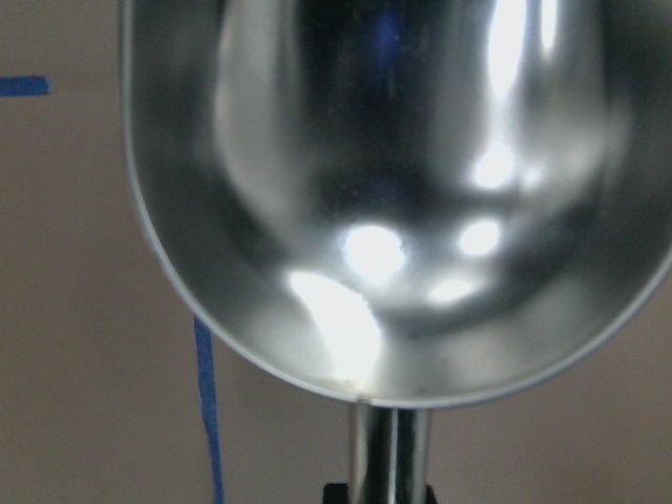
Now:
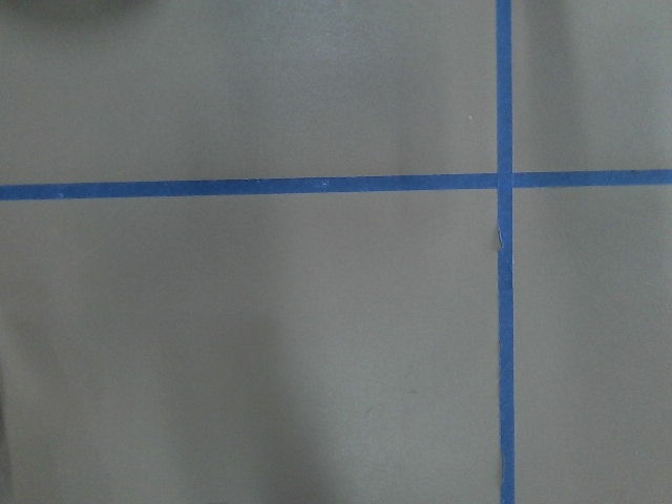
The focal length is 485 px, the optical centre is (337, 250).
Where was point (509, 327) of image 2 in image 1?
out of view
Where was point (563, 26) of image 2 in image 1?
out of view
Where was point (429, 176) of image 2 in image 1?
out of view
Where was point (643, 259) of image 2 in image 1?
out of view
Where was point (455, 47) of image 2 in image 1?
out of view
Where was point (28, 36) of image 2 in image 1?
out of view
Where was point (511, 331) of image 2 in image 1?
out of view
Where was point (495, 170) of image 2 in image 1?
out of view
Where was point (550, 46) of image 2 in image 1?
out of view
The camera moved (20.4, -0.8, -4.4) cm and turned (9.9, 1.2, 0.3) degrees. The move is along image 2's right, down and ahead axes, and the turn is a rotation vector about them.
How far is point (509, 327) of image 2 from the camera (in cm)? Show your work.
In image 1: out of view, so can't triangulate
Depth by eye ~ 32.5 cm
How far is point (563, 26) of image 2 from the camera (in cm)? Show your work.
In image 1: out of view, so can't triangulate
Depth by eye ~ 31.8 cm
